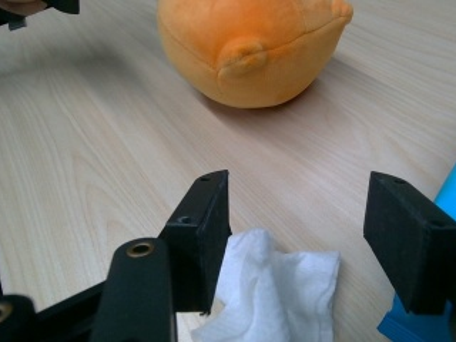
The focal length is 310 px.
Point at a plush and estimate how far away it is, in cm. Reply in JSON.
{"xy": [250, 47], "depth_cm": 19.0}
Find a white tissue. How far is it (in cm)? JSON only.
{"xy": [275, 289], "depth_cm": 13.8}
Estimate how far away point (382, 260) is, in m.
0.091
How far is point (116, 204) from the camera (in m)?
0.214
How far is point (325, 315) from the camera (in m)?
0.147
